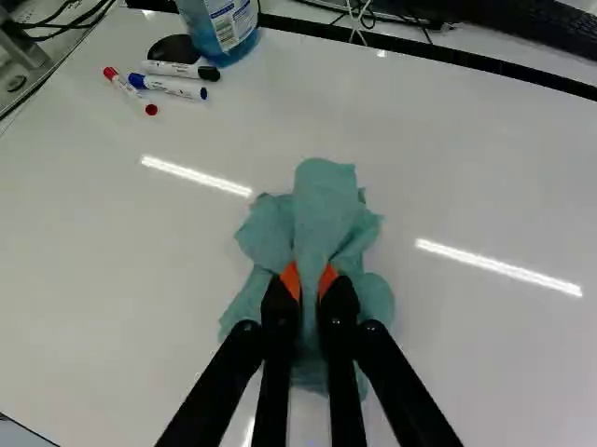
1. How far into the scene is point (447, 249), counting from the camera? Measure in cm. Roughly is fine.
The depth is 25 centimeters.
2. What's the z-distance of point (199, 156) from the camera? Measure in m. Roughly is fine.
Close to 0.29 meters.
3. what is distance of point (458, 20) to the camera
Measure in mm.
Roughly 355 millimeters.
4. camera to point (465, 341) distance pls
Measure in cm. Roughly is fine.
22 centimeters or so.
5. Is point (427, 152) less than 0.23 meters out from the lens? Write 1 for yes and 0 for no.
0
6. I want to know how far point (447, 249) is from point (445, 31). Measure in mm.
About 375 millimeters.
